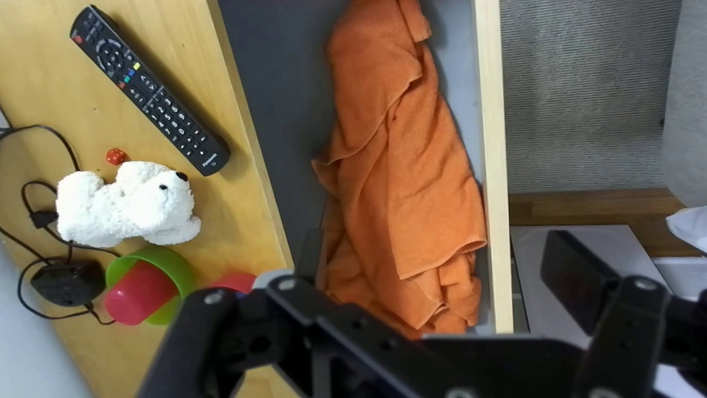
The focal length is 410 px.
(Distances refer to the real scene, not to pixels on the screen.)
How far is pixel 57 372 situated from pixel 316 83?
2.314 ft

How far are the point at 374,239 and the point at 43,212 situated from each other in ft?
1.659

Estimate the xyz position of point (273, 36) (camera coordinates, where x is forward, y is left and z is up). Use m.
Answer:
(0.659, 0.134, 0.267)

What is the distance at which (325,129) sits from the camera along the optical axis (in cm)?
70.9

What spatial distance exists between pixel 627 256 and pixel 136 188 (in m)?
1.178

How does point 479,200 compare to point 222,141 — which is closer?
point 222,141

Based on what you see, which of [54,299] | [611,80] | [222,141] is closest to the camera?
[222,141]

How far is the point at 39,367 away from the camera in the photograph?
717mm

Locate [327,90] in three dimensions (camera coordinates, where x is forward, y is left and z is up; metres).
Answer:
(0.678, 0.048, 0.185)

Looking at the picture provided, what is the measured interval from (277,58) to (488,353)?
662 mm

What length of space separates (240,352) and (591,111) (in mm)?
1216

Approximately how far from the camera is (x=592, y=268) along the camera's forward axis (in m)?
0.127

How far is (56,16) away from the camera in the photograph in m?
0.472

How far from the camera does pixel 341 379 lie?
102 millimetres

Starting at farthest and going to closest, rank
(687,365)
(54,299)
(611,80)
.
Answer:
(611,80), (54,299), (687,365)

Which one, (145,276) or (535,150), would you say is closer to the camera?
(145,276)

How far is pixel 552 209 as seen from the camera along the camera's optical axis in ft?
4.064

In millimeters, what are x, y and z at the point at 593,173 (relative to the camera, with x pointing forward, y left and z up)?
(1165, -683, 78)

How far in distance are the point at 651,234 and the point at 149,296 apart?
4.282ft

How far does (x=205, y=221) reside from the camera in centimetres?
55.3

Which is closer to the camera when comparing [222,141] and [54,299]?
[222,141]

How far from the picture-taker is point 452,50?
1.974 feet

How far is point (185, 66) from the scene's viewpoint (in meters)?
0.460
